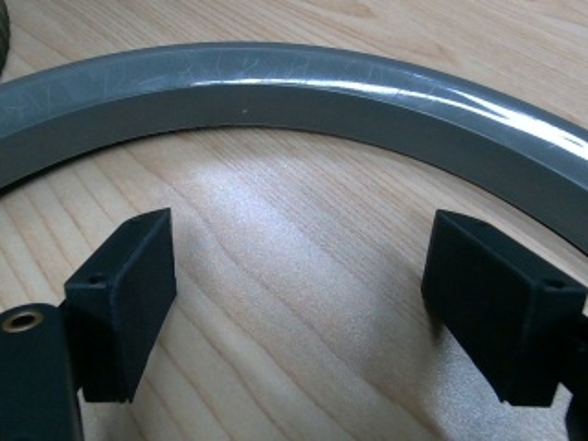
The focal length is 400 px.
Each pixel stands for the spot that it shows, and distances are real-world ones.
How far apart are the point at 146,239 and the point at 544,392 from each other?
0.244ft

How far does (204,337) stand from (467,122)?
92 mm

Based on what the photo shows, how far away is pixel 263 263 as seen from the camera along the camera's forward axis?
109mm

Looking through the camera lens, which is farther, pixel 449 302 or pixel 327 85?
pixel 327 85

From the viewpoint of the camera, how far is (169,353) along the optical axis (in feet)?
0.32

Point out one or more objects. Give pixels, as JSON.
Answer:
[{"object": "grey plastic ring", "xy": [285, 87]}]

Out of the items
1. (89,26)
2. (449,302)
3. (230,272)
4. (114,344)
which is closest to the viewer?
(114,344)

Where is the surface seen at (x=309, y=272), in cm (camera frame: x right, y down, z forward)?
(0.4, 1.4, 10.9)

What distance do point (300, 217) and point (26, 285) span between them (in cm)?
7.8

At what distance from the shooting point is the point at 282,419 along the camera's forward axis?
0.09m

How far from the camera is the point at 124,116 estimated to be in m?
0.12

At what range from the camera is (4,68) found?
0.14m

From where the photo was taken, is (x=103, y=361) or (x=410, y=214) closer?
(x=103, y=361)

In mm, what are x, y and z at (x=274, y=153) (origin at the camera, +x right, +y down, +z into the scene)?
(-7, -22, 128)

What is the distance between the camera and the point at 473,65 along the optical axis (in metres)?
0.15

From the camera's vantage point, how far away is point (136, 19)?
15.7cm

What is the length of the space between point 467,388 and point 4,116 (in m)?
0.14

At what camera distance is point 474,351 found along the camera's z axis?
0.08 metres
